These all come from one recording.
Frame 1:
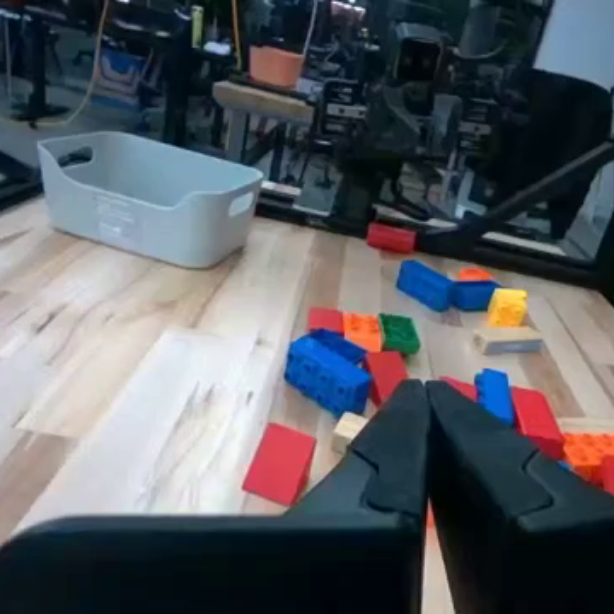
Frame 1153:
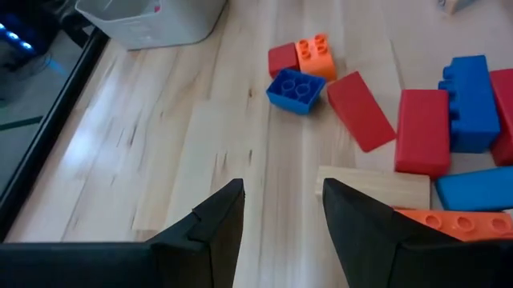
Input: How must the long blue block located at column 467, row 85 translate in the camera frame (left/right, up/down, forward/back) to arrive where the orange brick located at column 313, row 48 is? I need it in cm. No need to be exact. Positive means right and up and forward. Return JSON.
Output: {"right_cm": -9, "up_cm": 6, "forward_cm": 8}
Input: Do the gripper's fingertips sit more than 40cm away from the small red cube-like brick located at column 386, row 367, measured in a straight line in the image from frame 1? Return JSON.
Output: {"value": false}
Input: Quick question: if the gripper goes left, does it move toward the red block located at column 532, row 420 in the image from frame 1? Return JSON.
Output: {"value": false}
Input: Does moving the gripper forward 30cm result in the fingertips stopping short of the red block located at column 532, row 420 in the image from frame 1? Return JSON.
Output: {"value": false}
